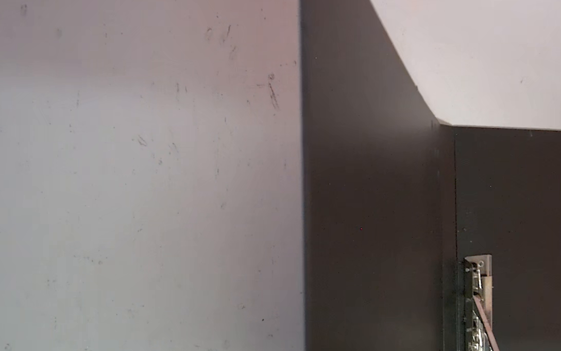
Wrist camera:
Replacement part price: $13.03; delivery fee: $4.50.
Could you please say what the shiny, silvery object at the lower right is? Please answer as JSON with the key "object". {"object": "metal clip or hinge-like fitting"}
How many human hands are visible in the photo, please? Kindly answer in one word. Zero
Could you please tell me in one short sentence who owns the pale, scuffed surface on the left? I'm sorry, but I can't tell who owns it from the photo.
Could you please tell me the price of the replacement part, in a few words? It is $13.03.
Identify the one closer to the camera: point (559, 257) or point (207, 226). point (207, 226)
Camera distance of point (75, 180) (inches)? about 9.0 inches
